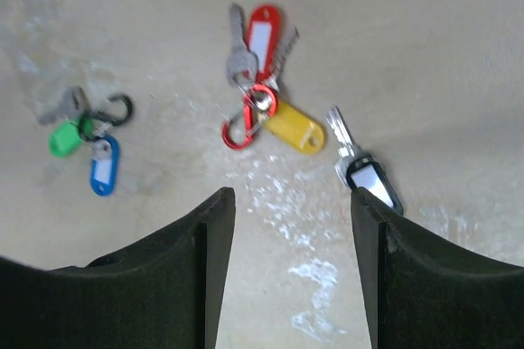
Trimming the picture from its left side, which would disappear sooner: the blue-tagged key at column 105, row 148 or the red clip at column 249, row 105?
the blue-tagged key
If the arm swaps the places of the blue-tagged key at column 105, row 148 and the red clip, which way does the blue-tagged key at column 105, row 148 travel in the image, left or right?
right
